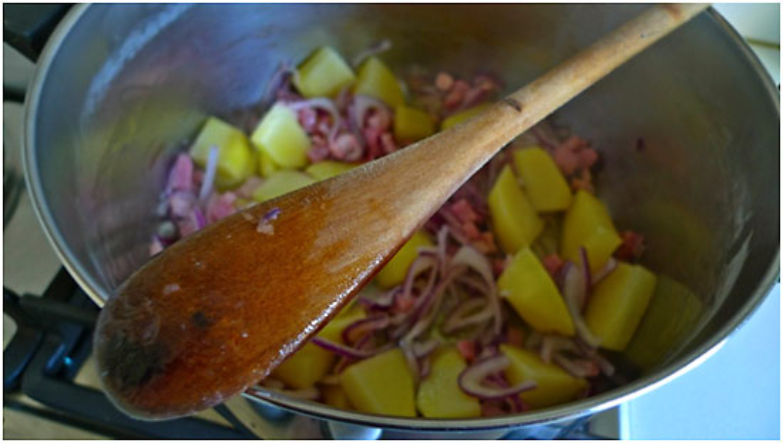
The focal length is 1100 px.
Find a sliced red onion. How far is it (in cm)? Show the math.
Location: (486, 274)
Edge pixels: (464, 245), (501, 326)
Apparent size = sqrt((501 - 464)^2 + (326 - 245)^2) = 89 px
Physical size ≈ 3.2 cm
Depth = focal length * physical size / apparent size = 1100 * 3.2 / 89 = 39.6 cm
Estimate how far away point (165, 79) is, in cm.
40.2
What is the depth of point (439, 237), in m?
0.399
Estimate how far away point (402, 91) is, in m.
0.443
